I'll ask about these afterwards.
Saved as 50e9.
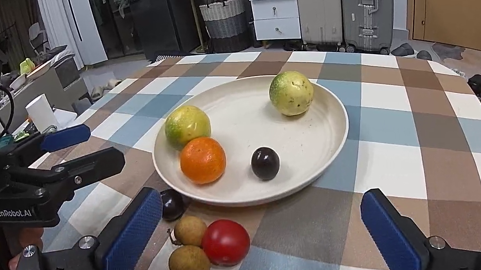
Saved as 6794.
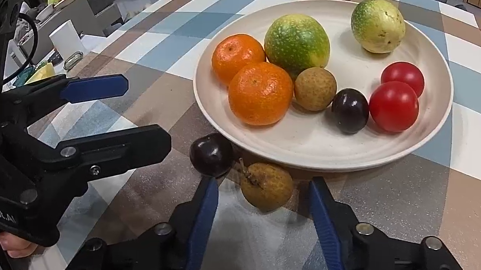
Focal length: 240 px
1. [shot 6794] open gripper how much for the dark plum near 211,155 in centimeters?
approximately 3 cm
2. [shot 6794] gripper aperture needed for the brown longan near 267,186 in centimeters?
approximately 3 cm
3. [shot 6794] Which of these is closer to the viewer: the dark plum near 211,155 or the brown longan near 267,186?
the brown longan
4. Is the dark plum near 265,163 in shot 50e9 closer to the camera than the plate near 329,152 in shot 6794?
no
